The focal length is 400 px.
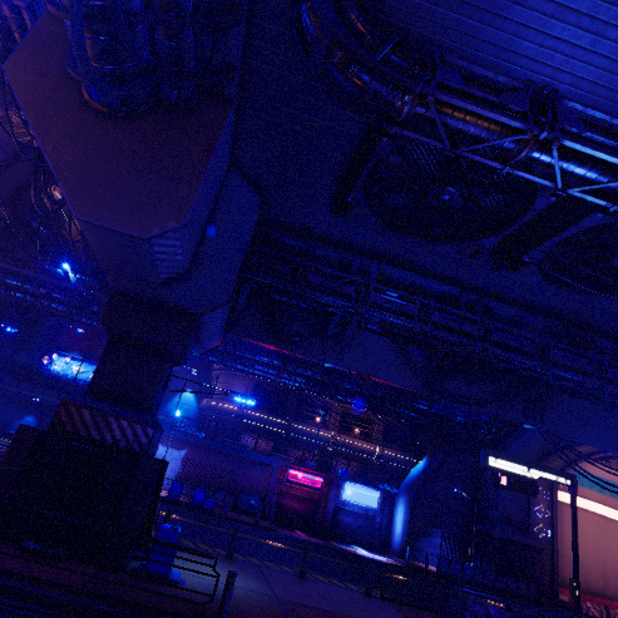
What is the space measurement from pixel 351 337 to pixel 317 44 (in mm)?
12880

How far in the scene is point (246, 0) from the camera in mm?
8703

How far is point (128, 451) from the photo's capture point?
1146 centimetres

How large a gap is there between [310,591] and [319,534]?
22345mm

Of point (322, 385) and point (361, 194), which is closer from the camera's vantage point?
point (361, 194)

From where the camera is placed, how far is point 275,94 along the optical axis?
1115 centimetres

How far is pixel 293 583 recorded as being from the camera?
14.2m

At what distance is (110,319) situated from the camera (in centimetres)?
1258

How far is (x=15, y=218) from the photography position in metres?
34.7

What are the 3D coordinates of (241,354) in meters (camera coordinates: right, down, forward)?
(-5.55, 3.60, 31.79)

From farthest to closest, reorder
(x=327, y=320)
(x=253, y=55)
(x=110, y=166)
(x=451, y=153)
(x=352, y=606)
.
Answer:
(x=327, y=320) → (x=352, y=606) → (x=253, y=55) → (x=110, y=166) → (x=451, y=153)

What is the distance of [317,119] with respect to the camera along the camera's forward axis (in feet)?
38.2

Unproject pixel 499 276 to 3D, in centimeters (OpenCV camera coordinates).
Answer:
(761, -133, 1700)

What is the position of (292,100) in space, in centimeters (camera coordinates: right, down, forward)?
(-51, -586, 1123)

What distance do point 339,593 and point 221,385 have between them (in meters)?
30.5

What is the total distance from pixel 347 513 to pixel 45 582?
3195 centimetres

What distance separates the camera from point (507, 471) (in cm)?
2153

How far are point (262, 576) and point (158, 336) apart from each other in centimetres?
909

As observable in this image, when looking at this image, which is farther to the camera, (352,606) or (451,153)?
(352,606)

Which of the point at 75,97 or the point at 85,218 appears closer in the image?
the point at 85,218

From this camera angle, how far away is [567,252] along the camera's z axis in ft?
44.4

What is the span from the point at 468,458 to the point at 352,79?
3763cm

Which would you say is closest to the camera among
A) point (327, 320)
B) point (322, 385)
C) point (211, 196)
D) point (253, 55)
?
point (253, 55)
